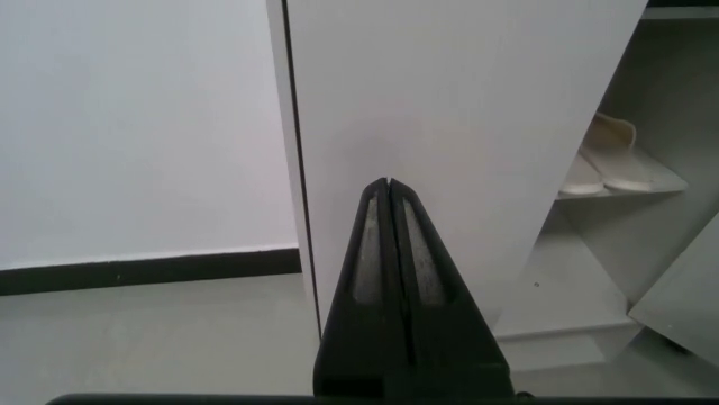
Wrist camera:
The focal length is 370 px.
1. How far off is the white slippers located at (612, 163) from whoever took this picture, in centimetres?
The camera is 39.2 centimetres from the white slippers located at (612, 163).
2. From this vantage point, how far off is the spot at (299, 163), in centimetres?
The camera is 23.5 centimetres from the spot at (299, 163).
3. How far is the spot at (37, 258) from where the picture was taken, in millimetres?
The camera is 573 millimetres from the spot at (37, 258).
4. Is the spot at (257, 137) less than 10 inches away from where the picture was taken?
no
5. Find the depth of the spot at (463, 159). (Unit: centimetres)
25.5 centimetres, roughly.
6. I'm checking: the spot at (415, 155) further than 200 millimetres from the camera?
yes
